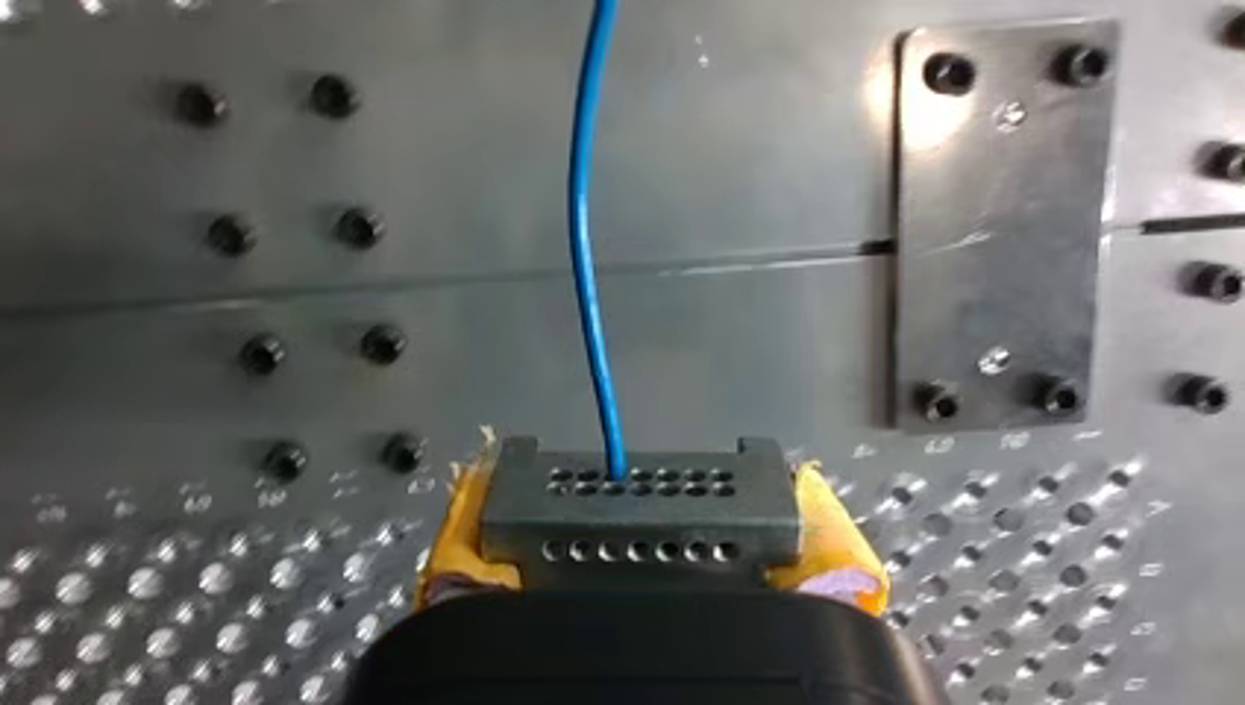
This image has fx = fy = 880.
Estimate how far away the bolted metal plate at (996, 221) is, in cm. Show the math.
True size ~ 5.0 cm
Opposite edges: (894, 221), (1099, 227)
Size in pixels = sqrt((1099 - 894)**2 + (227 - 221)**2) = 205 px
Depth = focal length * true size / size in pixels = 880 * 5.0 / 205 = 21.5 cm
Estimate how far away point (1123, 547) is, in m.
0.252
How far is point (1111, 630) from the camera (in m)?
0.261
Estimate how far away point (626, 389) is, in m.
0.231
